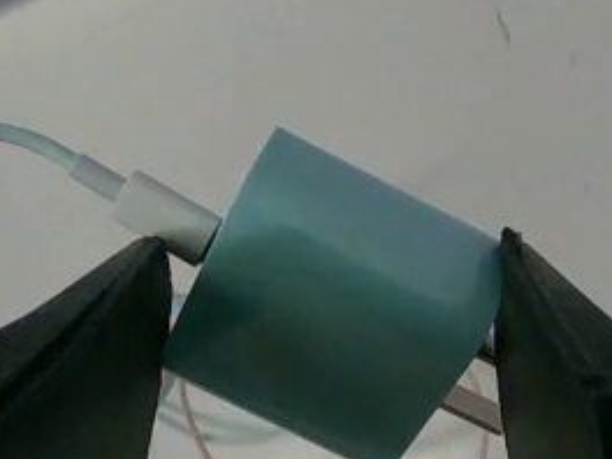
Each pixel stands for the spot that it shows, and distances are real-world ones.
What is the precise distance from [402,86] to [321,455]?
8.09 inches

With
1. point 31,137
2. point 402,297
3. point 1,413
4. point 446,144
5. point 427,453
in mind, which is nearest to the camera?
point 1,413

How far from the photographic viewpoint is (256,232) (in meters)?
0.14

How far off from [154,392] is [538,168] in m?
0.36

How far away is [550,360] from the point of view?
0.330 ft

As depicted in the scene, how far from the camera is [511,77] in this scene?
490mm

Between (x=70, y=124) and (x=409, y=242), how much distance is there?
0.49 m

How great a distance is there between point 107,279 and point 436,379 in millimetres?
52

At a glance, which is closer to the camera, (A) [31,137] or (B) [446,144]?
(B) [446,144]

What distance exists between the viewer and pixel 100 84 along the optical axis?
1.967ft

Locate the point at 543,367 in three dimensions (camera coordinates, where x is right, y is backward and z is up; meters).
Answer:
(0.027, -0.104, -0.016)

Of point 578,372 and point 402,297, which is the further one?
point 402,297

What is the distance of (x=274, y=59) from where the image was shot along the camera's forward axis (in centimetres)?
55.2

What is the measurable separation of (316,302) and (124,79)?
0.48 meters

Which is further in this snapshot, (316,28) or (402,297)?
(316,28)

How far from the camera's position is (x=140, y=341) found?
133 mm

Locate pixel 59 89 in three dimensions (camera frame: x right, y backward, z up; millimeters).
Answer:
(-164, -612, 94)

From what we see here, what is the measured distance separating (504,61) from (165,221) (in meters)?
0.38

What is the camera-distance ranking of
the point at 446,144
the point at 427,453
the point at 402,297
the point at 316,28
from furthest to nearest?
the point at 316,28
the point at 446,144
the point at 427,453
the point at 402,297

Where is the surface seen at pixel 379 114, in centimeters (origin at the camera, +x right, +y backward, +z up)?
(4.2, -51.6, 6.6)

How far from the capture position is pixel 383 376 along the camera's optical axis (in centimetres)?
14.4

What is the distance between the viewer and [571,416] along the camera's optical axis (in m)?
0.09

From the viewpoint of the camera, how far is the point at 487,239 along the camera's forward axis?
0.15 m
